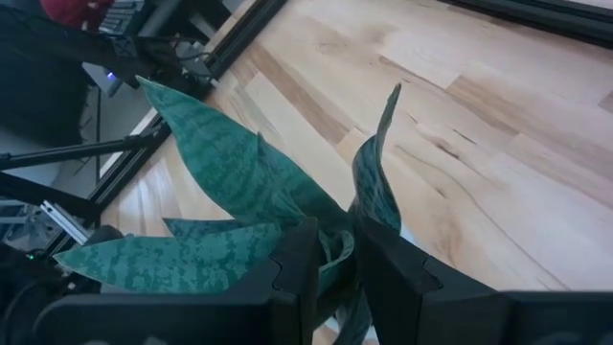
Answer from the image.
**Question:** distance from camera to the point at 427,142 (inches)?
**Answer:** 12.8 in

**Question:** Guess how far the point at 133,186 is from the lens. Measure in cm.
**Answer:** 68.2 cm

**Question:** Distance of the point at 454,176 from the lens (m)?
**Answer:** 0.294 m

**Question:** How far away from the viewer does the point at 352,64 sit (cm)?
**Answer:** 44.1 cm

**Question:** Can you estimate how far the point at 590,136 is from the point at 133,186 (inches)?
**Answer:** 29.6 in

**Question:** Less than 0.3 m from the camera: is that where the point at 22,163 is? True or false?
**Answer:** false

